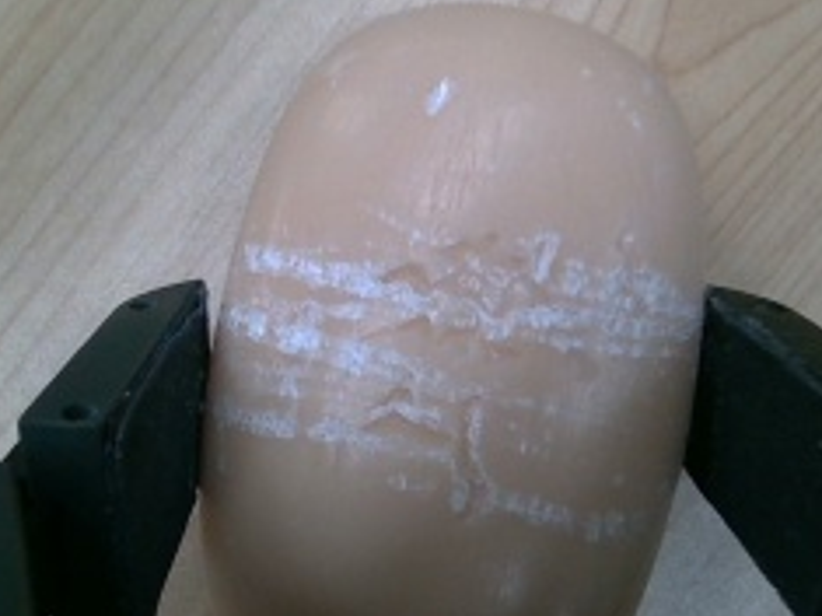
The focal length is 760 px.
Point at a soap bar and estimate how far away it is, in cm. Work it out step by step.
Position in the image: (463, 313)
Edges: (220, 338), (686, 410)
Span in the image = √((686 − 220)² + (410 − 338)²) = 472 px
Real span ≈ 5.2 cm
Distance = focal length × real span ÷ span in the image = 760 × 5.2 ÷ 472 = 8.4 cm
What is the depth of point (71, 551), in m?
0.07
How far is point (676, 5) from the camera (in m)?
0.11
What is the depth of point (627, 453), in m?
0.08
